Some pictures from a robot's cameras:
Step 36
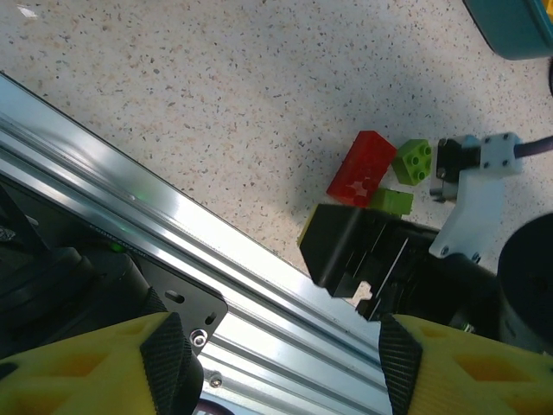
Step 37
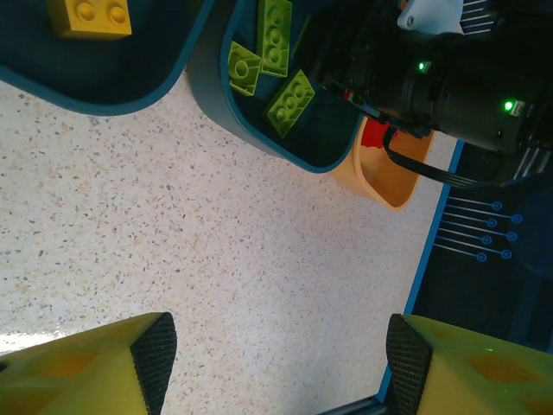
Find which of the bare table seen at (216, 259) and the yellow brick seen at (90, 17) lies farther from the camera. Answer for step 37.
bare table
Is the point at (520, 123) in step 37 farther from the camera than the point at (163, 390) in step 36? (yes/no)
Yes
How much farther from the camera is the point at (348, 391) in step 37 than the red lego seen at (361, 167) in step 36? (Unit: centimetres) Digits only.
29.3
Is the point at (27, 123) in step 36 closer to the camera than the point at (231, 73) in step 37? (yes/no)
Yes
